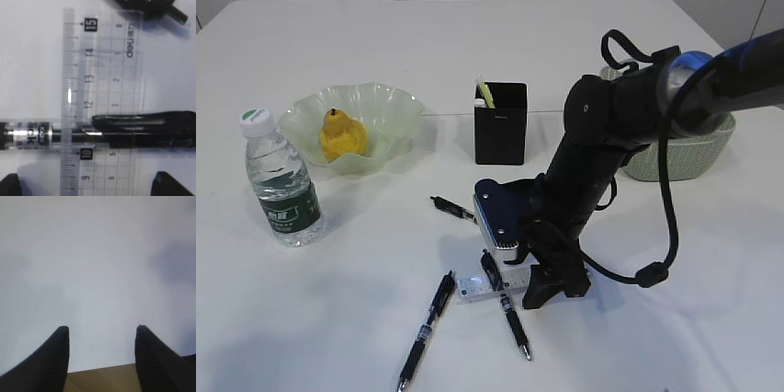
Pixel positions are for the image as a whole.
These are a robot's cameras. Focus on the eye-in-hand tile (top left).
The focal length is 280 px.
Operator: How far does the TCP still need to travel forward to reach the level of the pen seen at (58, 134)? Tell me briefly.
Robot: Roughly 0.006 metres.
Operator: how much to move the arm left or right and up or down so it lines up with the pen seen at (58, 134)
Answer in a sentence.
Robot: The offset is 0.011 metres to the left and 0.019 metres up.
